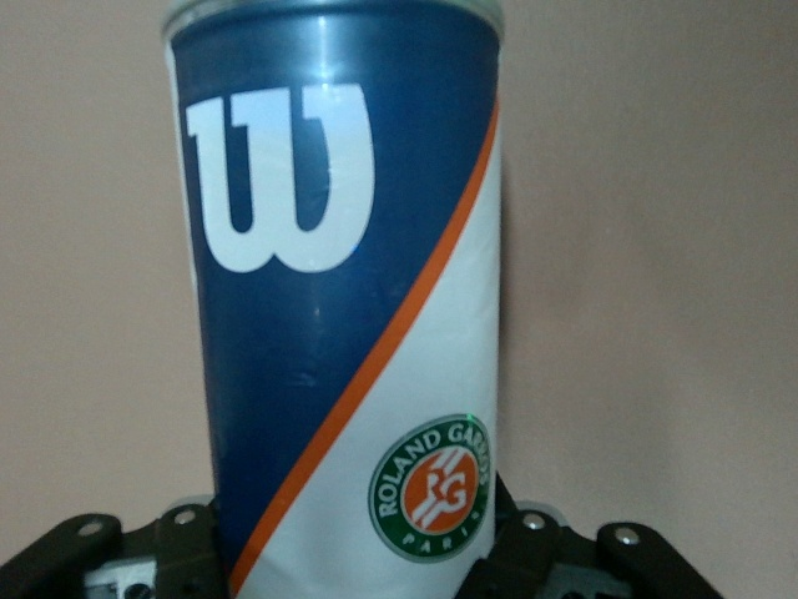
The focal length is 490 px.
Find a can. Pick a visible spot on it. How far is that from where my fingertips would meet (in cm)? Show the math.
Where the fingertips would meet: pixel (372, 487), depth ≈ 16.4 cm
Can: pixel (337, 121), depth ≈ 8.4 cm
Ahead = object depth - fingertip depth = 8.4 - 16.4 = -8.0 cm
Right of the fingertips ≈ -0.1 cm
Down from the fingertips ≈ -9.4 cm
Distance = √(ahead² + right² + down²) = √((-8.0)² + (-0.1)² + (-9.4)²) = 12.3 cm
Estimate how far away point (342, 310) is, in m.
0.090
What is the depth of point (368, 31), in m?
0.082
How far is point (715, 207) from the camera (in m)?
0.162
